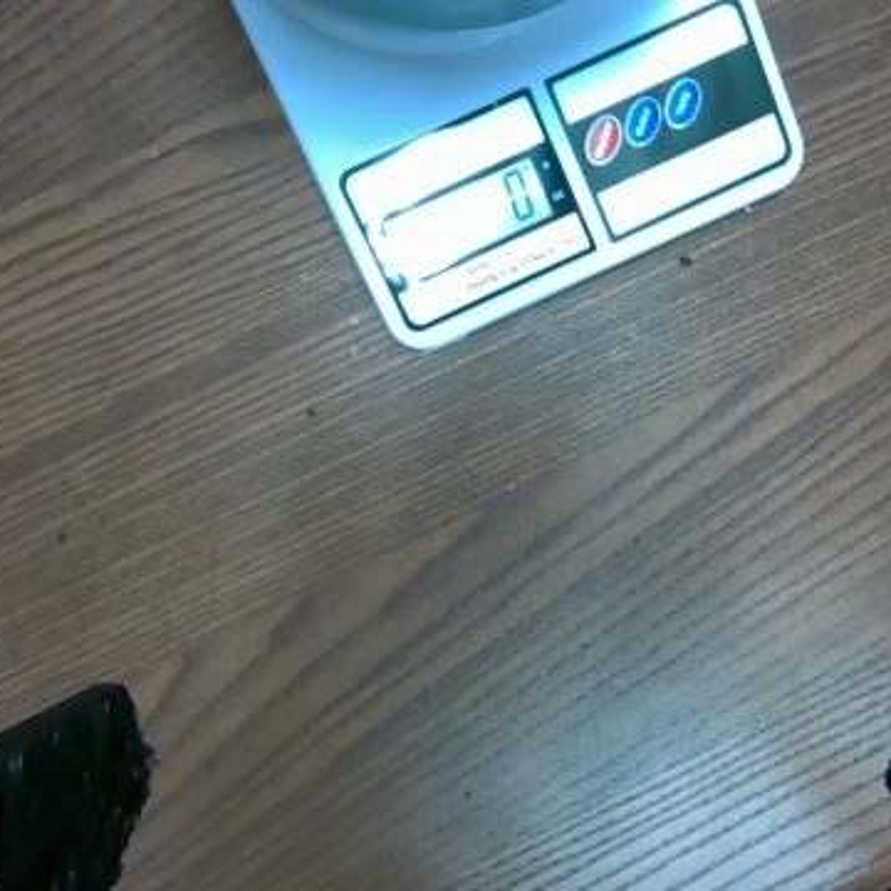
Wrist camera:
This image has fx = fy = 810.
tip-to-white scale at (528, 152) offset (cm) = 0 to the left, 4 up, 20 forward
